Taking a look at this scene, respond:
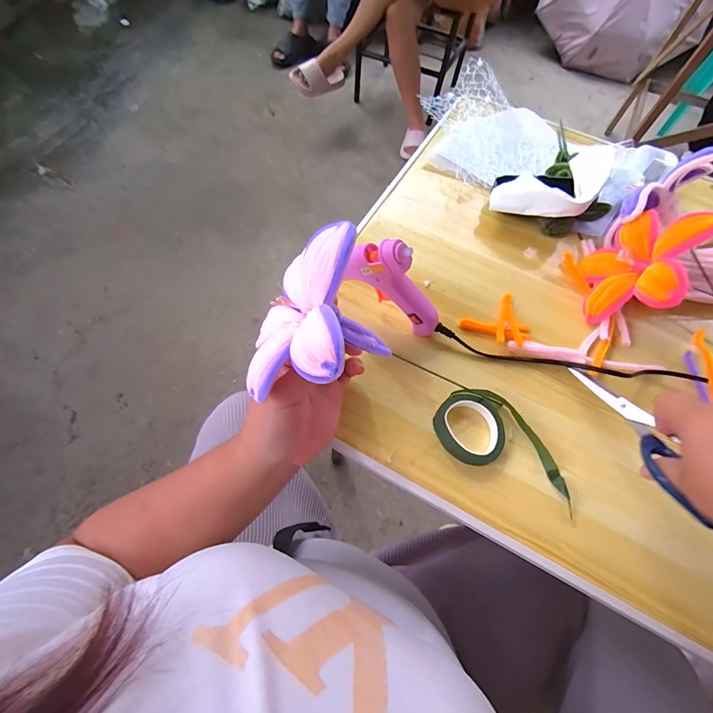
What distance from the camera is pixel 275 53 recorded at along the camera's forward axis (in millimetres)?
1757

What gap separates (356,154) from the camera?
162.3 cm

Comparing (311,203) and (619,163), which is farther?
(311,203)

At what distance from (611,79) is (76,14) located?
2672 mm

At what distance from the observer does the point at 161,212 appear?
1.309 meters

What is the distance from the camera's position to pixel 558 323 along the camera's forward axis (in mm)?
403

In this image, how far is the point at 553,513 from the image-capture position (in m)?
0.301

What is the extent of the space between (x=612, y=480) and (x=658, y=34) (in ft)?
8.134

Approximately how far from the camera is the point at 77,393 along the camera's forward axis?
103.0 cm

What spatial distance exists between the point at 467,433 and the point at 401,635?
166 millimetres

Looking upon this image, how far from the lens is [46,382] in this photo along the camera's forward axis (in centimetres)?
99.4

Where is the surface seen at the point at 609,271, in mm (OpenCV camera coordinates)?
(267, -89, 383)

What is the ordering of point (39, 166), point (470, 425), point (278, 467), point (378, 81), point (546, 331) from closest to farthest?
point (278, 467)
point (470, 425)
point (546, 331)
point (39, 166)
point (378, 81)

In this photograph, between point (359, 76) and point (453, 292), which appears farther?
point (359, 76)

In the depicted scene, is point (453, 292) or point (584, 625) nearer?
point (453, 292)

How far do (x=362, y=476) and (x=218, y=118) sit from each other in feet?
4.968

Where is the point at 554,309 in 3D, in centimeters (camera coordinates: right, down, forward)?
(22.6, -5.4, 41.5)

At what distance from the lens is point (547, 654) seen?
1.506ft

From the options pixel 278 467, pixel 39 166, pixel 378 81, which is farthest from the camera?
pixel 378 81

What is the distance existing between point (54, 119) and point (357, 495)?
6.071 feet

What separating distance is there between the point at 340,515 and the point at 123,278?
1050mm

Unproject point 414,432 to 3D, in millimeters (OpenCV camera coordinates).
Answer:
(53, 70, 337)

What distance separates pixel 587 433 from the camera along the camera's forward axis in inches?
13.19
